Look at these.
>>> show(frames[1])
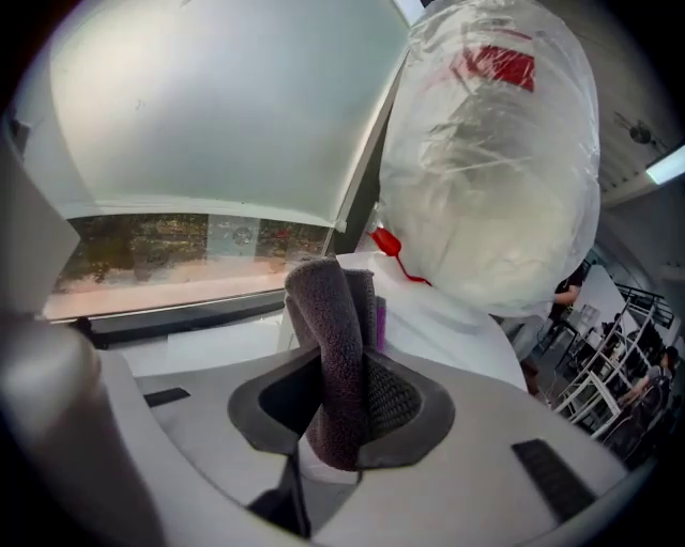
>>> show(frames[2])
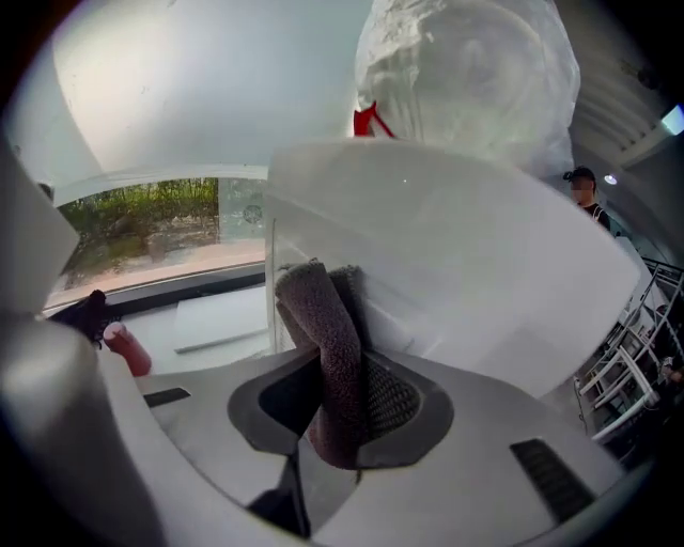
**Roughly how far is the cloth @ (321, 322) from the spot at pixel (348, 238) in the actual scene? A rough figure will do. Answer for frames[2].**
About 0.05 m.

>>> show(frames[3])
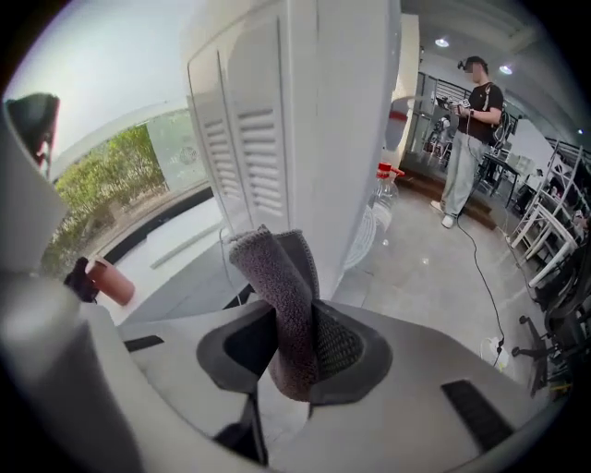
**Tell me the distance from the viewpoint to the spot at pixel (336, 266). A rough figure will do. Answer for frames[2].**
About 0.11 m.

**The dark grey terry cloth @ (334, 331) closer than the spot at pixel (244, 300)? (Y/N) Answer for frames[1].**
Y.

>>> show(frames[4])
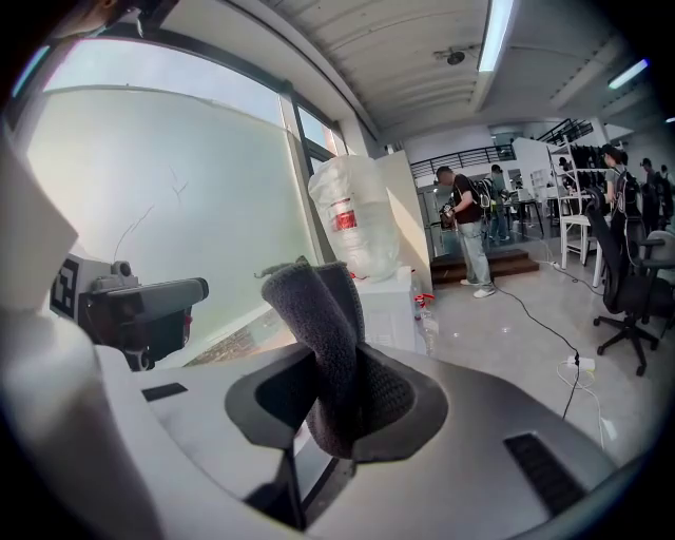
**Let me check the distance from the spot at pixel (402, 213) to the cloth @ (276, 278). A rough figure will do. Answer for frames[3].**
About 1.53 m.

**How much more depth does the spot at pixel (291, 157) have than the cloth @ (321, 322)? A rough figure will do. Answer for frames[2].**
About 0.03 m.

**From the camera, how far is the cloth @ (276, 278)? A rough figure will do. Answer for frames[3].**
About 0.09 m.

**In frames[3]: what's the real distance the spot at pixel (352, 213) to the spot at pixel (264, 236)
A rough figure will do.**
About 0.09 m.

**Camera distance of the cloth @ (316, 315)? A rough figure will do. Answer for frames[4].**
About 0.08 m.

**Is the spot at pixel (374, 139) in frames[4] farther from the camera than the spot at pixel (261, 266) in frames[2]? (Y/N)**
Y.

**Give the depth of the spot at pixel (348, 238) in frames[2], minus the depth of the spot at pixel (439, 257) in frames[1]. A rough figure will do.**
-0.04 m.

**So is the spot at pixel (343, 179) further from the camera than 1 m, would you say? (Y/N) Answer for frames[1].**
N.

